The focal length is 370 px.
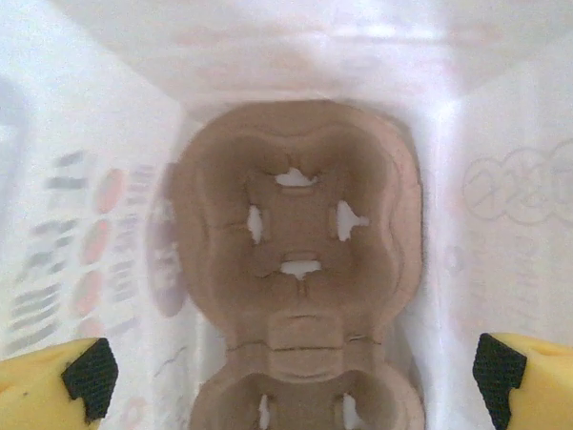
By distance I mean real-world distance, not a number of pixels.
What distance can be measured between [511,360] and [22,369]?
0.102 m

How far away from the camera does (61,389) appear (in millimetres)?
74

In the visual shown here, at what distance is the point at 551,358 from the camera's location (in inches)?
2.92

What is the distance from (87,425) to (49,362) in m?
0.018

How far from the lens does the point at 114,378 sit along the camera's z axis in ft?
0.312

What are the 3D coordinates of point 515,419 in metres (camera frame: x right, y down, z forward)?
(0.050, 0.044, 0.079)

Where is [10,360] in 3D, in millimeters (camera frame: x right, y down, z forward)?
(-59, 31, 79)

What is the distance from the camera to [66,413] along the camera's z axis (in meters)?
0.075

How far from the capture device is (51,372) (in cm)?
7.3

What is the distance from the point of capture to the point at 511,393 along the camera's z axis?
3.15 inches

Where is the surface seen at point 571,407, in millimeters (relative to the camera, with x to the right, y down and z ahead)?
(50, 34, 64)

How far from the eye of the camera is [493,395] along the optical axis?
8.7cm

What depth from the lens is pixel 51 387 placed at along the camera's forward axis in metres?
0.071

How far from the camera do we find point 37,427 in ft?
0.222
